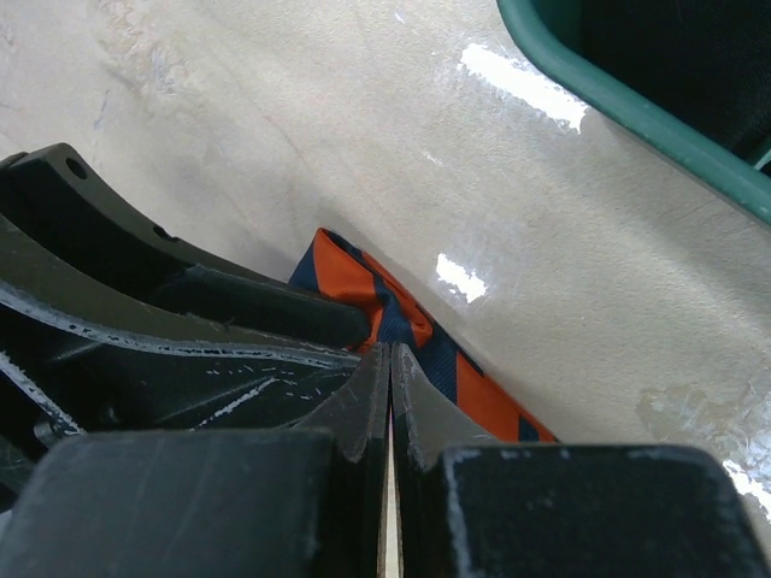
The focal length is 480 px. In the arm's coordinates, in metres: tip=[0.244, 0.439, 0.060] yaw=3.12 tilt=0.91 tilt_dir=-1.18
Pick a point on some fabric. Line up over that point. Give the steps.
Fabric: at (333, 270)
Spot straight below the gripper: (439, 335)
Offset right in the picture ≈ -0.039 m
Offset up in the picture ≈ 0.025 m
Picture right, in the arm's axes = (cos(yaw), sin(yaw)) = (cos(3.12), sin(3.12)) = (-1.000, 0.022)
Picture up, in the arm's axes = (-sin(yaw), cos(yaw)) = (-0.022, -1.000)
Move = offset right · picture right + offset up · picture up = -0.039 · (-1.000, 0.022) + 0.025 · (-0.022, -1.000) = (0.038, -0.026) m
Target = tip + move = (0.244, 0.439) + (0.038, -0.026) = (0.282, 0.413) m
Length of the move = √(0.038² + (-0.026)²) = 0.046 m
Lined up before moving (within 0.02 m)? 0.046 ≥ 0.02, so no
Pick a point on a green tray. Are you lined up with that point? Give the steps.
Green tray: at (545, 42)
Spot straight below the gripper: (439, 335)
Offset right in the picture ≈ 0.054 m
Offset up in the picture ≈ 0.066 m
Picture right, in the arm's axes = (cos(yaw), sin(yaw)) = (cos(3.12), sin(3.12)) = (-1.000, 0.022)
Picture up, in the arm's axes = (-sin(yaw), cos(yaw)) = (-0.022, -1.000)
Move = offset right · picture right + offset up · picture up = 0.054 · (-1.000, 0.022) + 0.066 · (-0.022, -1.000) = (-0.055, -0.065) m
Target = tip + move = (0.244, 0.439) + (-0.055, -0.065) = (0.189, 0.374) m
Length of the move = √((-0.055)² + (-0.065)²) = 0.085 m
Lined up (within 0.02 m)? 0.085 ≥ 0.02, so no
